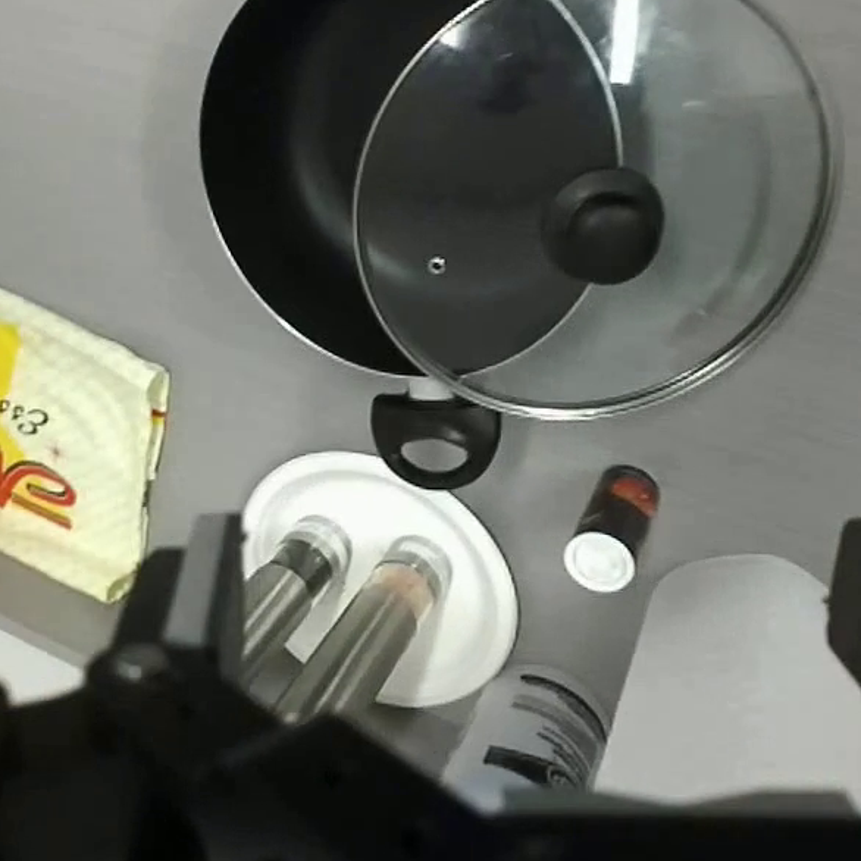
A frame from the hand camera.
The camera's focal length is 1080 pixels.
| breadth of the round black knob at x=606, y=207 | 5.7 cm |
